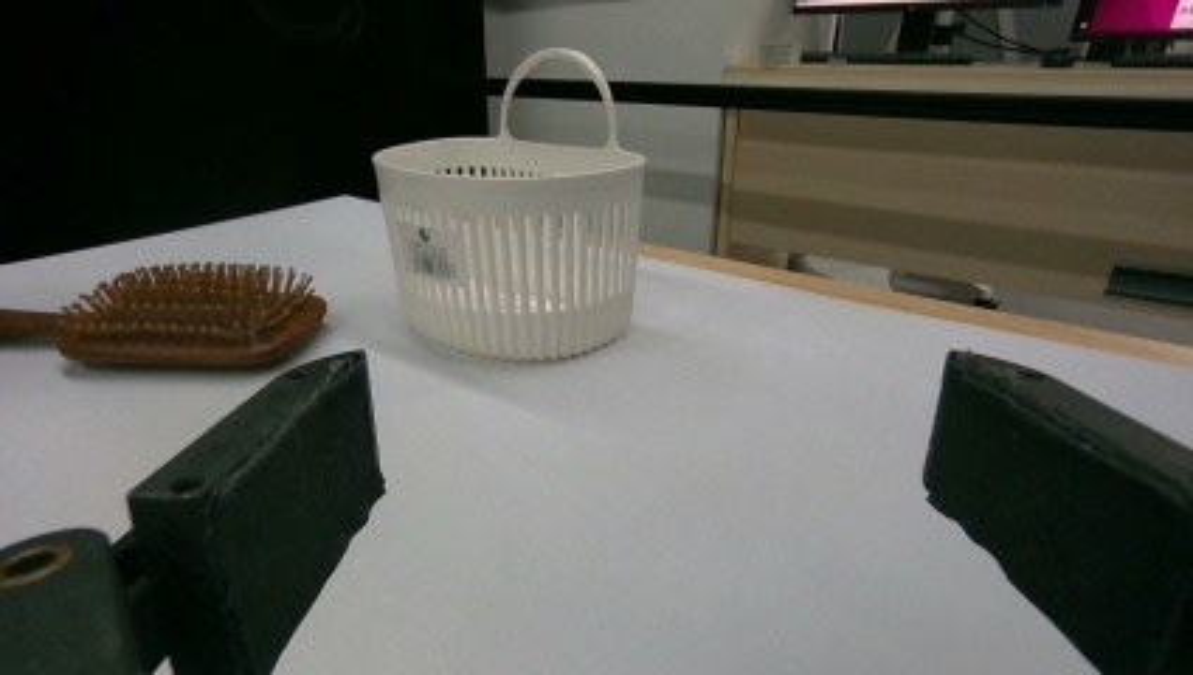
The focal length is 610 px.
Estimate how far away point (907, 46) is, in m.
1.610
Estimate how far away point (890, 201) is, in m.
1.331
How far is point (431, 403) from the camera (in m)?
0.295
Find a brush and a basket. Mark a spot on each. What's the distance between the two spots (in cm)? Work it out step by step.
Brush: at (189, 319), depth ≈ 32.5 cm
Basket: at (510, 240), depth ≈ 30.0 cm
Difference in the image plane ≈ 17.9 cm
Depth difference = 32.5 - 30.0 = 2.5 cm
Distance = √(difference in the image plane² + depth difference²) = √(17.9² + 2.5²) = 18.1 cm
